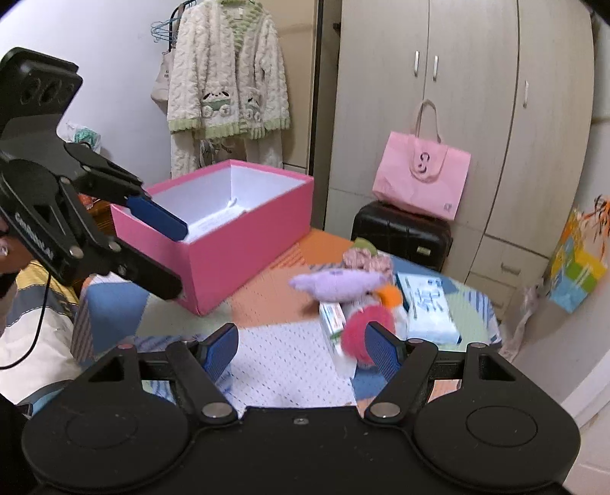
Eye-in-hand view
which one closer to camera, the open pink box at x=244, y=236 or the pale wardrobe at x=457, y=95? The open pink box
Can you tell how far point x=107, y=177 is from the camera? 176 millimetres
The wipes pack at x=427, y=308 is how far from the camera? 359 millimetres
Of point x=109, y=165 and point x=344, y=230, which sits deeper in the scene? Point x=344, y=230
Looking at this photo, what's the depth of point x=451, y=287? 438 millimetres
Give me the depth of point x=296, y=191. 447 millimetres
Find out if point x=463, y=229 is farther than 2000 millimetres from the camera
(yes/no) No
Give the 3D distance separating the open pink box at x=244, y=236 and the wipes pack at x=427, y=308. 265 millimetres
